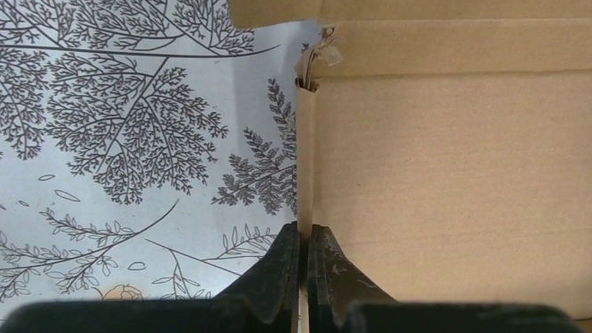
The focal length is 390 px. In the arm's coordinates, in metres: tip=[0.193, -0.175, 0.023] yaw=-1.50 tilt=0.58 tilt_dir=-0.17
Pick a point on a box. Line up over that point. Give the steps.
Box: at (496, 115)
Where the gripper would land: (304, 219)
Error right in the picture ≈ 0.079 m
Error up in the picture ≈ 0.043 m
Picture right, in the arm's axes = (cos(yaw), sin(yaw)) = (cos(-1.50), sin(-1.50)) = (0.071, -0.997)
Picture up, in the arm's axes = (-sin(yaw), cos(yaw)) = (0.997, 0.071)
Move = error right × picture right + error up × picture up = 0.079 × (0.071, -0.997) + 0.043 × (0.997, 0.071) = (0.048, -0.076) m
New position = tip + move = (0.193, -0.175) + (0.048, -0.076) = (0.241, -0.251) m
Length of the move = √(0.048² + (-0.076)²) = 0.090 m
Lined up already (within 0.02 m)? 0.090 ≥ 0.02, so no
